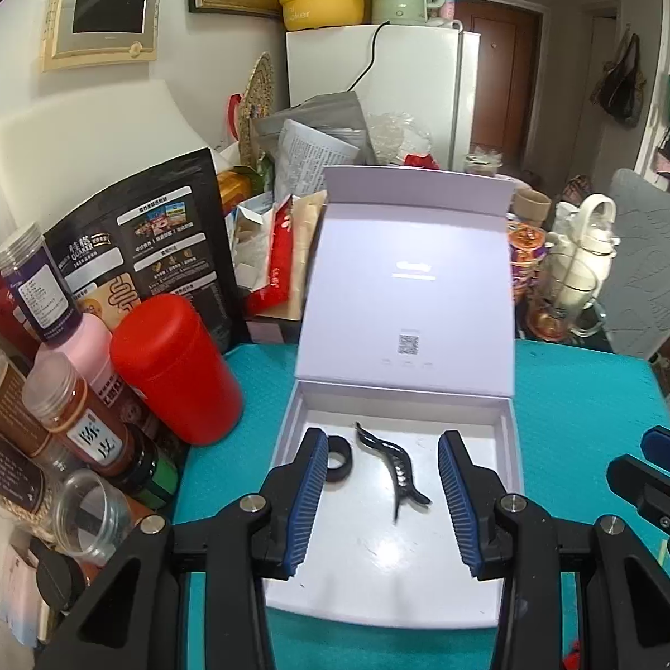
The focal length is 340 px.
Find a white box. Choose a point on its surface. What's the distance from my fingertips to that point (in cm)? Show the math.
Where the fingertips would meet: pixel (378, 437), depth ≈ 13.1 cm
White box: pixel (413, 257), depth ≈ 37.0 cm
Ahead = object depth − fingertip depth = 37.0 − 13.1 = 23.9 cm
Right of the fingertips ≈ 3.8 cm
Down from the fingertips ≈ -13.6 cm
Distance = √(ahead² + right² + down²) = √(23.9² + 3.8² + (-13.6)²) = 27.8 cm
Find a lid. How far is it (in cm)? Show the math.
Location: (410, 305)
Edges: (312, 269), (510, 287)
Size in pixels = √((510 − 312)² + (287 − 269)²) = 199 px
Actual size ≈ 22.1 cm
Depth = focal length × actual size / size in pixels = 340 × 22.1 / 199 = 37.8 cm
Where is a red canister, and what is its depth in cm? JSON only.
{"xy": [164, 352], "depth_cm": 25.5}
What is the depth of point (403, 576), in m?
0.259
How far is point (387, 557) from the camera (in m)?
0.272
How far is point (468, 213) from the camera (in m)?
0.384
